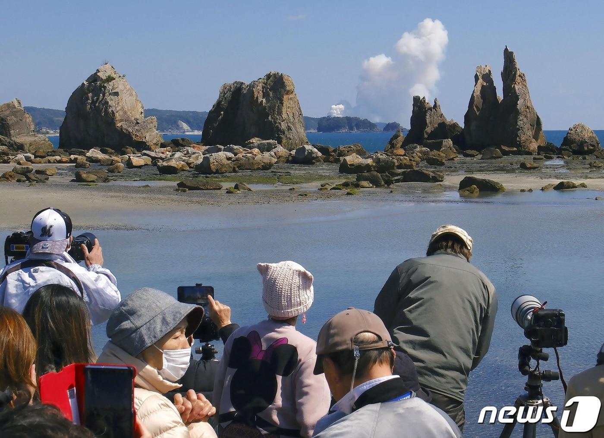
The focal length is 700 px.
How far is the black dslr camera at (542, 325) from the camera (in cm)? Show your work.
Endpoints: (511, 316), (565, 316)
Actual span ≈ 27.5 cm
Span in pixels = 565 - 511 = 54 px
Distance = focal length * actual span / span in pixels = 700 * 27.5 / 54 = 356.5 cm
